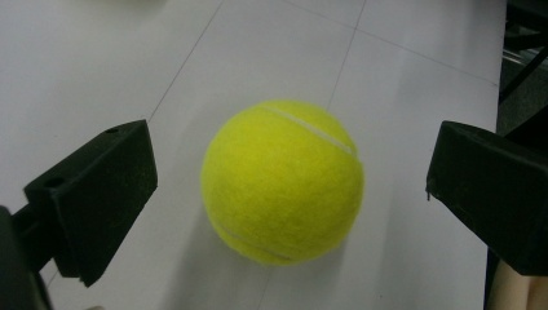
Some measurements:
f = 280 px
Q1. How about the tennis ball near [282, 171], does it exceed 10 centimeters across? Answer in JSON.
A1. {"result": false}

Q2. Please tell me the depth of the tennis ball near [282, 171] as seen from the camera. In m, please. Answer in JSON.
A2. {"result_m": 0.09}

